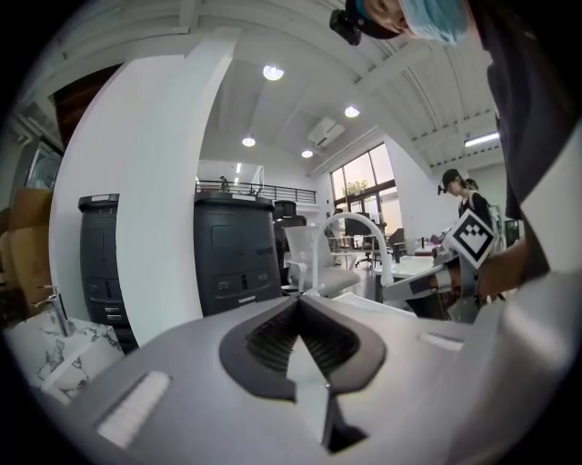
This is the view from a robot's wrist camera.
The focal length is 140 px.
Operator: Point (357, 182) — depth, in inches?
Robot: Approx. 218.2 in.
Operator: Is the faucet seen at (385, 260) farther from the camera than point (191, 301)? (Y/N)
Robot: N.
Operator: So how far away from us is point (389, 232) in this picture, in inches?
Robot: Approx. 177.1 in.
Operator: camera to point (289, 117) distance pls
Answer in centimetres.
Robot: Approx. 413.9 cm.
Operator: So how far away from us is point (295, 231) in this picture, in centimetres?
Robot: Approx. 132.5 cm.
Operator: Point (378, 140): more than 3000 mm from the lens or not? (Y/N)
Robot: Y.
